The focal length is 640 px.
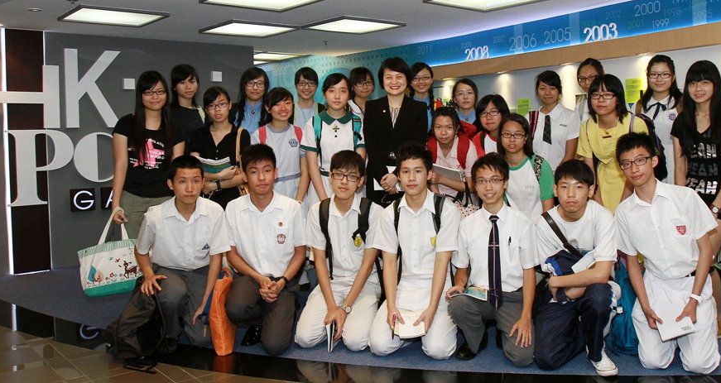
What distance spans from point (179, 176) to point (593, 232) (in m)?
2.75

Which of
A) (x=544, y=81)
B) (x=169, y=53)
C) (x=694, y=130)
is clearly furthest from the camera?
(x=169, y=53)

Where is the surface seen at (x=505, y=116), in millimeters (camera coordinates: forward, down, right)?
(4999, -596, 1145)

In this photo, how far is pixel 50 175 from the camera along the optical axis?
783 centimetres

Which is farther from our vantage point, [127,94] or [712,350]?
[127,94]

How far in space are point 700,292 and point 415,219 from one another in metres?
1.79

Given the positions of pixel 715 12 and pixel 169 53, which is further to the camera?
pixel 169 53

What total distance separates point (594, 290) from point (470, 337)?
832 millimetres

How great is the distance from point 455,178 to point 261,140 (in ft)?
5.63

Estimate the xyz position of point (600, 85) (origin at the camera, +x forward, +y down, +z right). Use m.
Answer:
(4.63, -0.78, 1.77)

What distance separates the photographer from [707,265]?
375cm

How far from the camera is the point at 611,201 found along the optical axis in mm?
4809

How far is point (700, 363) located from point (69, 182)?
7082mm

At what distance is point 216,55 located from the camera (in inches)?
357

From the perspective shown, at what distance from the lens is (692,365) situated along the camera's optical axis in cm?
370

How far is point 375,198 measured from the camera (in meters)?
5.07

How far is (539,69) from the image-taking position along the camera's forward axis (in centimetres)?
734

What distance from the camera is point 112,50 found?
8124 millimetres

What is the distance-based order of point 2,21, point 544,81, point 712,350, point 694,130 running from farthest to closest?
point 2,21
point 544,81
point 694,130
point 712,350

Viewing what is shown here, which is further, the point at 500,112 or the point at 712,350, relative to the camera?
the point at 500,112

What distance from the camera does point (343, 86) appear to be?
500cm

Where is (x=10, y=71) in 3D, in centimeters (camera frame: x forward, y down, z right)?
(756, -140, -408)

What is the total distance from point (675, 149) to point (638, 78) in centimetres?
202
